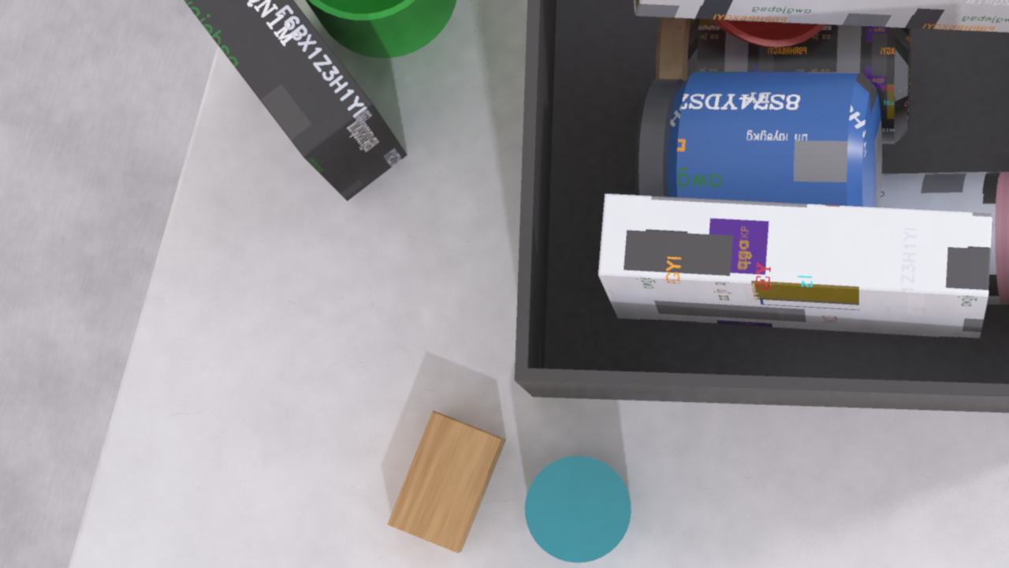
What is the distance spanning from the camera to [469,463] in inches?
50.55

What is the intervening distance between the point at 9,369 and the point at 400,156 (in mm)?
977

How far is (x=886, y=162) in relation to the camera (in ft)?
4.314

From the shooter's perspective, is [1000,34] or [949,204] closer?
[949,204]

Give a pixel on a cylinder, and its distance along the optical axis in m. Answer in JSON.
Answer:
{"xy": [578, 509], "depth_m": 1.247}

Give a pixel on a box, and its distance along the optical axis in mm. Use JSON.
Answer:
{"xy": [796, 265], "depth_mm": 1065}

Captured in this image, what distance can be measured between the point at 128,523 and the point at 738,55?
1.304 ft

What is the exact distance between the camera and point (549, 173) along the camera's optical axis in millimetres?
1295

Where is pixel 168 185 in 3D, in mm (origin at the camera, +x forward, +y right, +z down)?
(2217, -290, -85)

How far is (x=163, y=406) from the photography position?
1.326m

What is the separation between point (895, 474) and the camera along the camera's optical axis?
1306 millimetres

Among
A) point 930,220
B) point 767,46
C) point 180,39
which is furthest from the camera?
point 180,39

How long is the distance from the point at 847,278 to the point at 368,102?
233mm

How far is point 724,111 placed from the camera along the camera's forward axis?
1.144 metres

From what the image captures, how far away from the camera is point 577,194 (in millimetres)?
1321

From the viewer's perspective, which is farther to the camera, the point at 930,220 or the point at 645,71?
the point at 645,71

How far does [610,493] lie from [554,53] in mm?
234

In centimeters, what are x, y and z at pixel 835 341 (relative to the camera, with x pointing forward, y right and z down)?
(130.9, 16.9, 2.9)

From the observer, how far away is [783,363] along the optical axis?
51.56 inches
